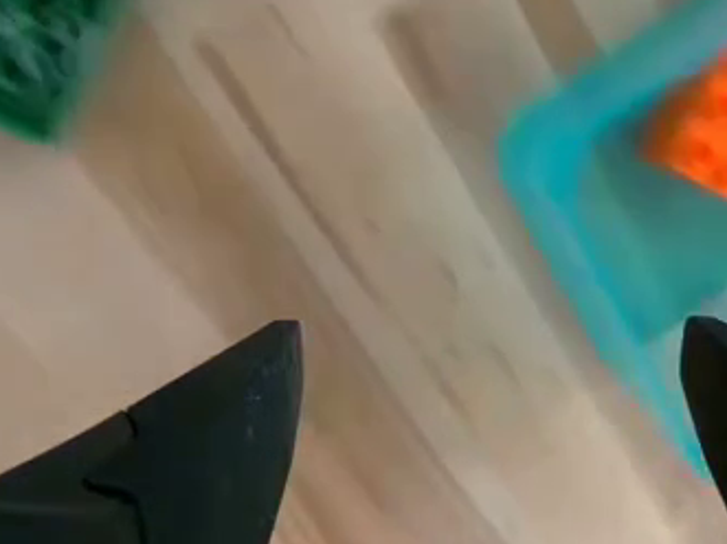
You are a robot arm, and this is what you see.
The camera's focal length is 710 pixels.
- point-to-point distance the green bin located at (596,224)–point (363,53) (inches): 4.0
- lens-to-green bin located at (596,224) distance (inches): 9.6
- camera depth of point (363,53) (inches): 8.3
